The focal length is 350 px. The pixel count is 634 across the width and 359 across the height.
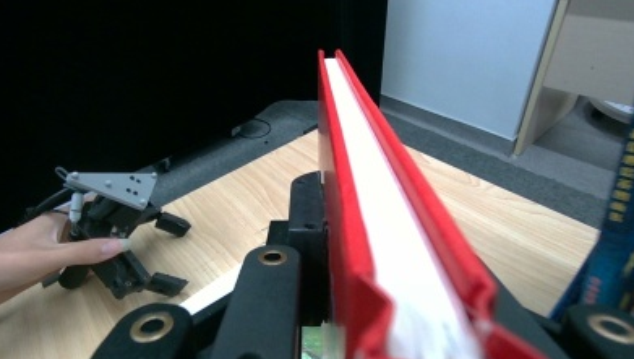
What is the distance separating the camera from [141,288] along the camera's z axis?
36.3cm

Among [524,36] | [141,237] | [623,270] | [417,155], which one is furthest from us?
[524,36]

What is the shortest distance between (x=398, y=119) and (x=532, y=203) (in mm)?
1475

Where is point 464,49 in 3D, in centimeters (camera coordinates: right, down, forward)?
(61.9, -54.4, 148.1)

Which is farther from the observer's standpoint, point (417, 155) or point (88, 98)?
point (88, 98)

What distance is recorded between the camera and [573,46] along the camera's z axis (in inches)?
47.94

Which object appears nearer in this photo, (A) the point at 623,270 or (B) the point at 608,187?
(A) the point at 623,270

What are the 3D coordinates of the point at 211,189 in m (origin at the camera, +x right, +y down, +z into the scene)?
(-0.164, 0.015, 0.544)

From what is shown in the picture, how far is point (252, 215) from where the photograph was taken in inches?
19.26

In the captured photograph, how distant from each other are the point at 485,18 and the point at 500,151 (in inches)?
22.23

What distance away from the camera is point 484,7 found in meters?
1.345

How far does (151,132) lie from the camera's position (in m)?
1.432

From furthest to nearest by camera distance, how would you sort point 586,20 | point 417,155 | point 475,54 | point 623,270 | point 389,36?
point 389,36
point 475,54
point 586,20
point 417,155
point 623,270

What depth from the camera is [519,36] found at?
1.304m

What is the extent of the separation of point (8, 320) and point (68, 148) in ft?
3.398

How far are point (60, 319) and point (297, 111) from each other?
177.2 cm

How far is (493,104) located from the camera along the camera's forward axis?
4.948ft

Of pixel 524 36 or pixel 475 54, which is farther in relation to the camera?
pixel 475 54

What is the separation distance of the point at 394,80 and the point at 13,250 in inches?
70.11

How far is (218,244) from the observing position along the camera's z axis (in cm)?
45.0

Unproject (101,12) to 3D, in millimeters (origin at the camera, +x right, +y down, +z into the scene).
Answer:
(-691, -535, 1103)

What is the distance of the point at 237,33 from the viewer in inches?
58.48

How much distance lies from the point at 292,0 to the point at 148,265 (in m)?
1.473
